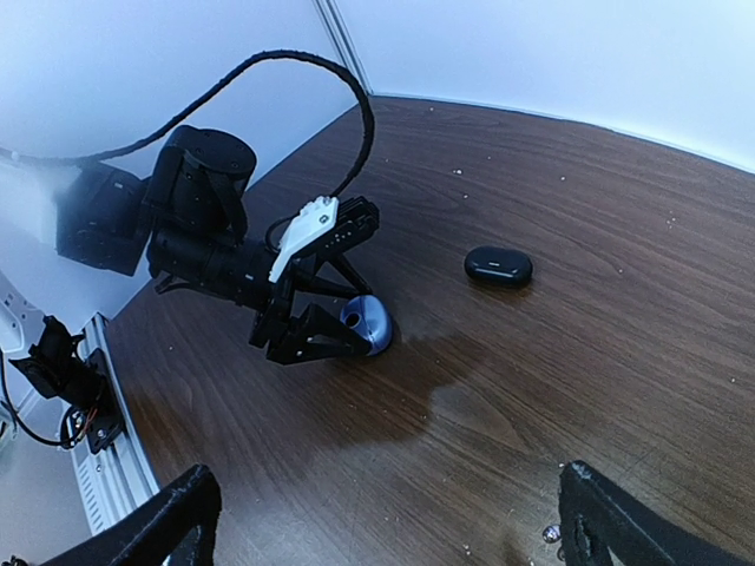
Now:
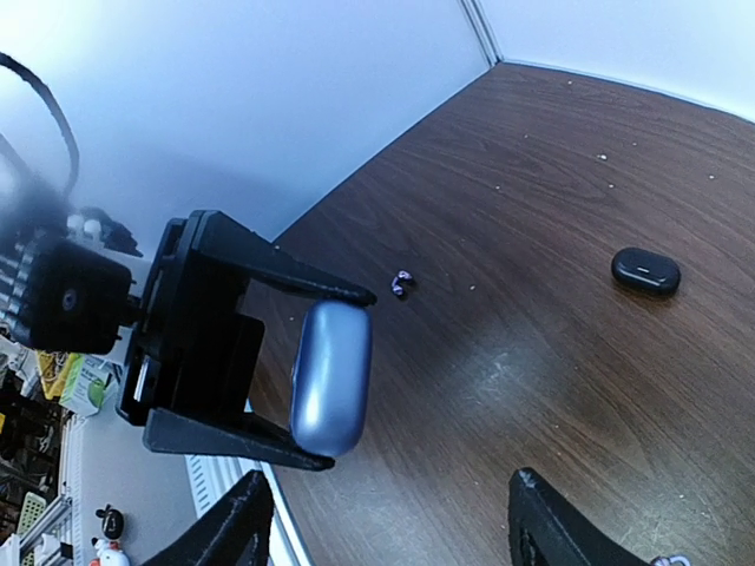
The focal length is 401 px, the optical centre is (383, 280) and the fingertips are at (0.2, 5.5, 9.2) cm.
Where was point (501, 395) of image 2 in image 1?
[366, 393]
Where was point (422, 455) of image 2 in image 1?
[300, 461]
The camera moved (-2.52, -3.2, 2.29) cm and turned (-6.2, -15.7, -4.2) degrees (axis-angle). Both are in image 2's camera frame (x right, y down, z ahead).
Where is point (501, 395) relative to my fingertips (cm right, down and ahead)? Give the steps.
Match in image 1: (366, 393)
Lens distortion: too large to triangulate
Depth by eye ≈ 32.4 cm
Right of the camera ≈ 10.2 cm
Down from the camera ≈ 9.9 cm
From the fingertips = (right, down, depth) − fingertips = (10.2, 9.9, 32.4) − (0.2, 5.5, 9.2) = (10.0, 4.4, 23.2) cm
Between the fingers? no
